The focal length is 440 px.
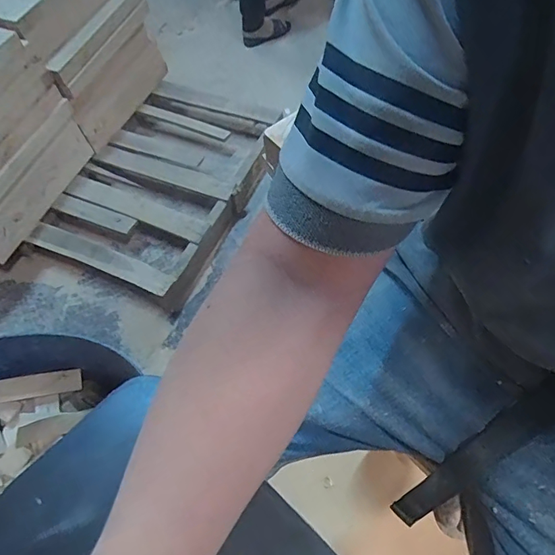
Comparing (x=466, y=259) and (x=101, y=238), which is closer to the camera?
(x=466, y=259)

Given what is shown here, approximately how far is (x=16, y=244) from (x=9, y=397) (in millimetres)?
631

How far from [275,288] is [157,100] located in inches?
66.63

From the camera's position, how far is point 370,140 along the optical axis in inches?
7.40

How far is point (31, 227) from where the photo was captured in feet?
4.639

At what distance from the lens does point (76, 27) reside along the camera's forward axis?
127.8cm

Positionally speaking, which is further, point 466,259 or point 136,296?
point 136,296

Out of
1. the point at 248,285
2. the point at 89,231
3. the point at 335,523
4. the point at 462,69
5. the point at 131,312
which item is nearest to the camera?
the point at 462,69

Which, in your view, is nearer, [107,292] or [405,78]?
[405,78]

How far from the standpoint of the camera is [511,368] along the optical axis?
12.95 inches

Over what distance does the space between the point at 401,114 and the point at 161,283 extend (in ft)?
3.822

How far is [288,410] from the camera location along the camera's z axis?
23.6 cm

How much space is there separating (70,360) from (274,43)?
1.701 m

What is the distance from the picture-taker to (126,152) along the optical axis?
1.566 metres

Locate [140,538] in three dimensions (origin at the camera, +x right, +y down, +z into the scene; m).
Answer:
(-0.067, 0.128, 0.217)

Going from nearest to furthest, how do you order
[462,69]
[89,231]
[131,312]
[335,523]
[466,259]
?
[462,69]
[466,259]
[335,523]
[131,312]
[89,231]

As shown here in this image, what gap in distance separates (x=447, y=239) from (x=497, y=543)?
0.864 feet

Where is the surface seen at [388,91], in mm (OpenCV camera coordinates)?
(45, -75, 180)

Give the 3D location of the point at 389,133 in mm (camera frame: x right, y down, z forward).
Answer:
(47, -60, 185)

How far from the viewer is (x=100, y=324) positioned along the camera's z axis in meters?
1.348

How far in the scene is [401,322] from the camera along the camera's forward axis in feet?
1.221

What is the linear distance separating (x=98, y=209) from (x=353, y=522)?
1.193 metres

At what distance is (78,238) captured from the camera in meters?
1.421
